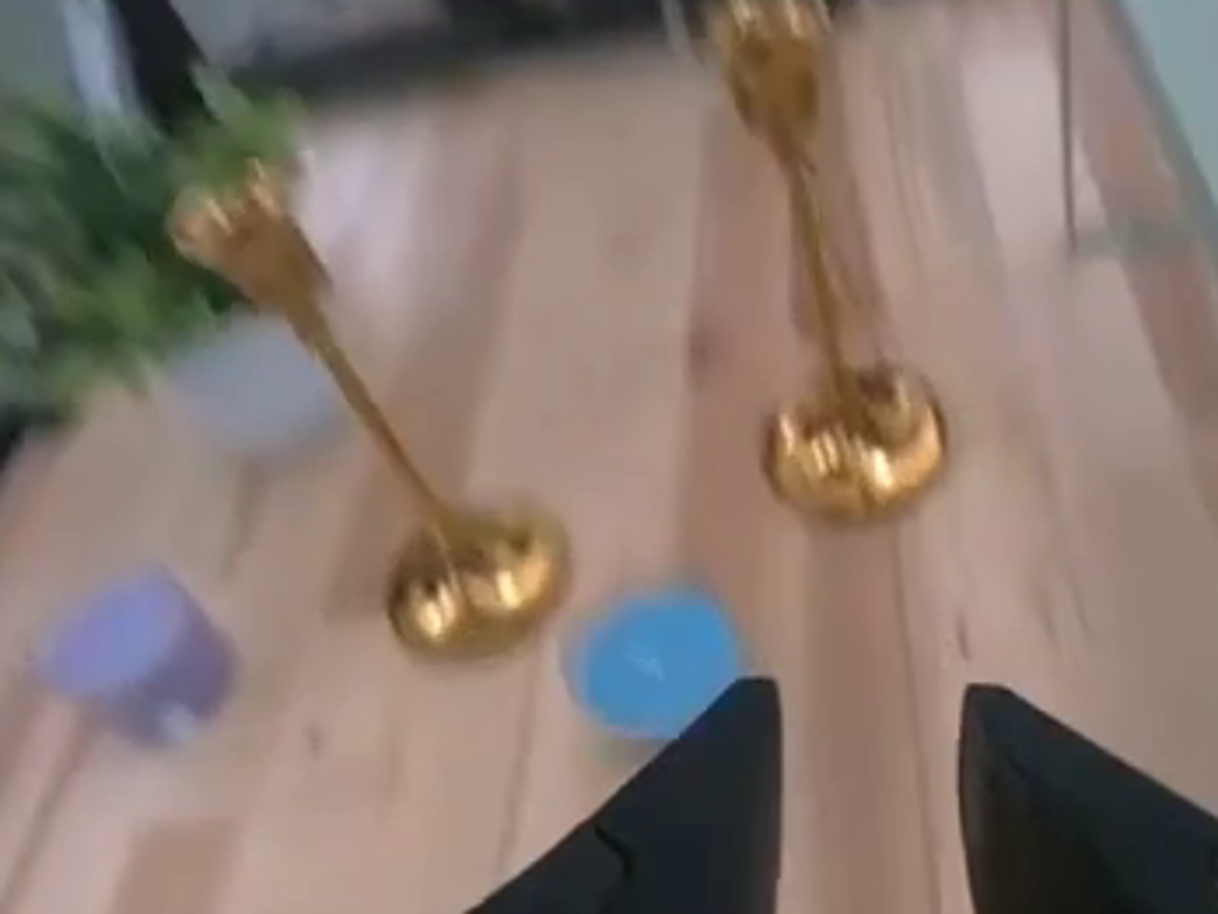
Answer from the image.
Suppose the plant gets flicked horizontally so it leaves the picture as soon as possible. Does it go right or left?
Left
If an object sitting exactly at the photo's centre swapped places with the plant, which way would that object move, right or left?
Left
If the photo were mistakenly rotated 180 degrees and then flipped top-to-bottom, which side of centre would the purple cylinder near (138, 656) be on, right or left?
Right
